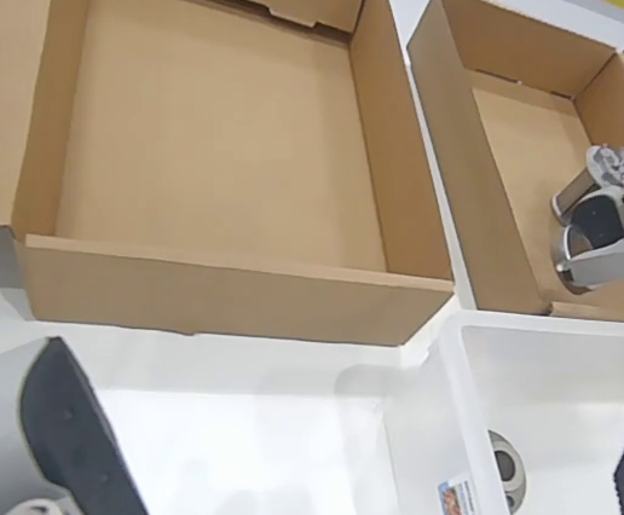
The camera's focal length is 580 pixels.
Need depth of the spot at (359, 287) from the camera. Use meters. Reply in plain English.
I'd estimate 0.300 m.

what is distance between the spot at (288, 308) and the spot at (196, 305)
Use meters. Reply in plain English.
That's roughly 0.048 m.

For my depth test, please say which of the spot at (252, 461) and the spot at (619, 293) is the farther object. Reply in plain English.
The spot at (619, 293) is the farther one.

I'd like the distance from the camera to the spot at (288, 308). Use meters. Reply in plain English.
About 0.312 m from the camera.

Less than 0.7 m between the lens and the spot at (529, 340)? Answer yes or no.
yes

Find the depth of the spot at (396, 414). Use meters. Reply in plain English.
It's about 0.314 m away.

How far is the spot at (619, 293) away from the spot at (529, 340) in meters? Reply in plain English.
Estimated: 0.225 m.

